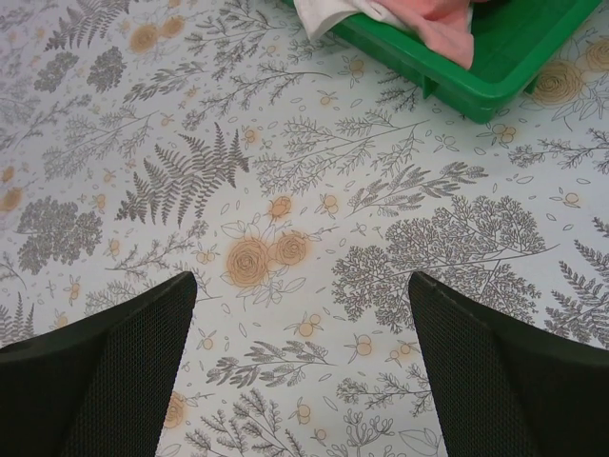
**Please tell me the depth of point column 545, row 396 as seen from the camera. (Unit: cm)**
6.5 cm.

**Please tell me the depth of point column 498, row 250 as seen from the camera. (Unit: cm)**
26.5 cm.

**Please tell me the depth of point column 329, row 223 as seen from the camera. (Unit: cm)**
31.0 cm.

